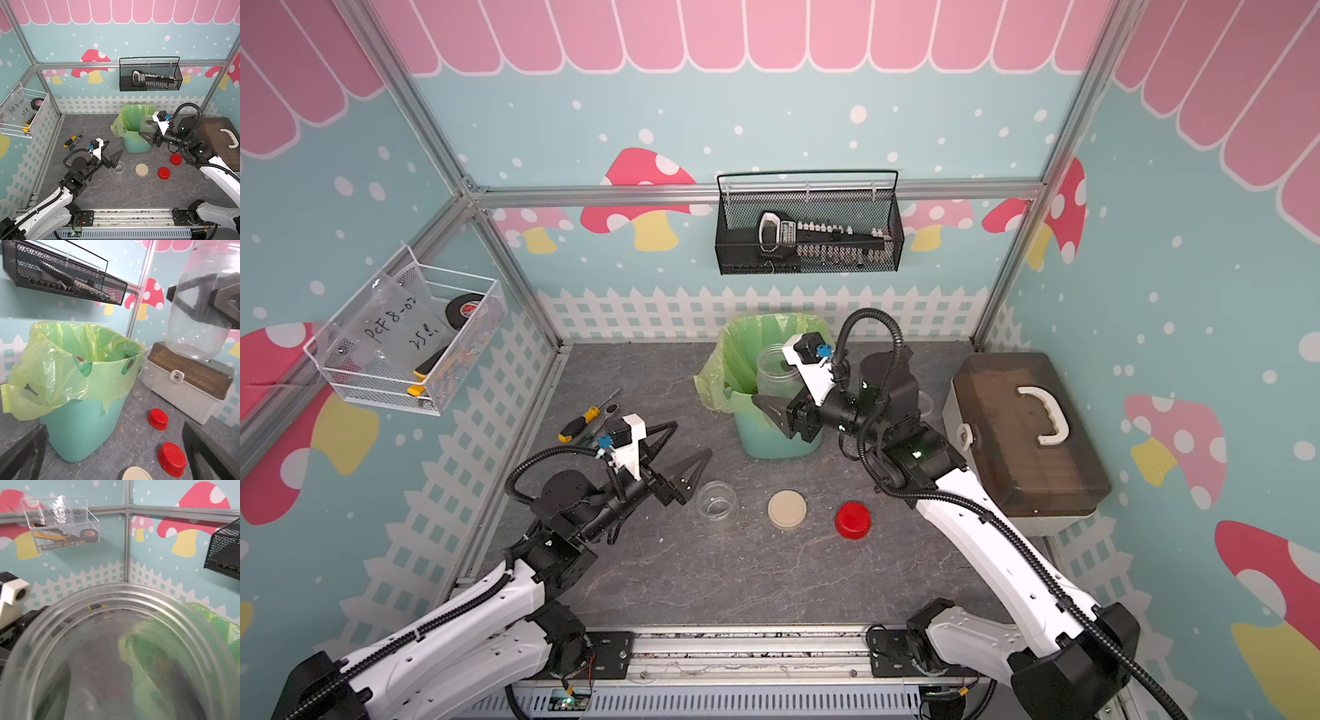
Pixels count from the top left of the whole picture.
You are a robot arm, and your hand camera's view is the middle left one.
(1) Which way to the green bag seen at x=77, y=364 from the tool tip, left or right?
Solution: left
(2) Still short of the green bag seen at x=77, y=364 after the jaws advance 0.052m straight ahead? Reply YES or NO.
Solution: YES
